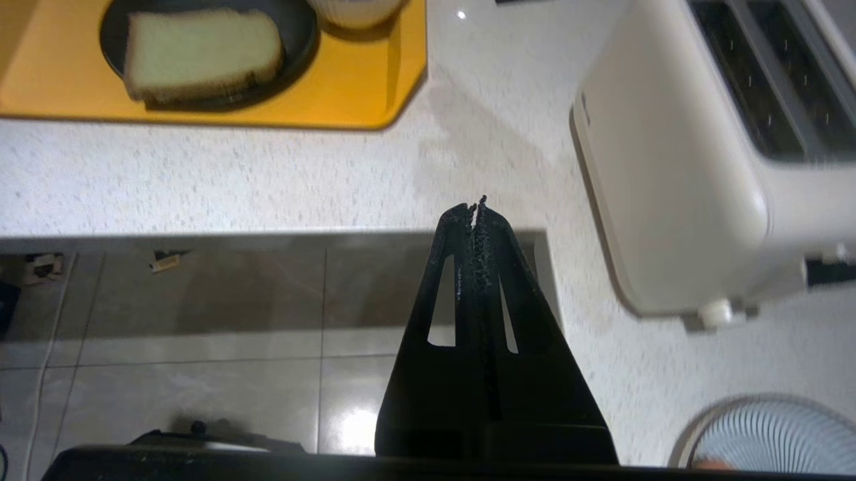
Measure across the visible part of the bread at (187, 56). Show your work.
Physical size ≈ 13.5 cm
Edge pixels: (125, 59), (283, 52)
Apparent size = √((283 - 125)² + (59 - 52)²) = 158 px
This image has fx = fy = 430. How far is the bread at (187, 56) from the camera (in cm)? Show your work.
Distance = focal length × physical size / apparent size = 430 × 13.5 / 158 = 36.7 cm
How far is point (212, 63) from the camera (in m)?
0.39
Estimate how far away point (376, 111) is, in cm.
42.5
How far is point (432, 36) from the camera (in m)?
0.47
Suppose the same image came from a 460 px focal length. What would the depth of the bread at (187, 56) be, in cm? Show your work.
Distance = focal length × physical size / apparent size = 460 × 13.5 / 158 = 39.3 cm
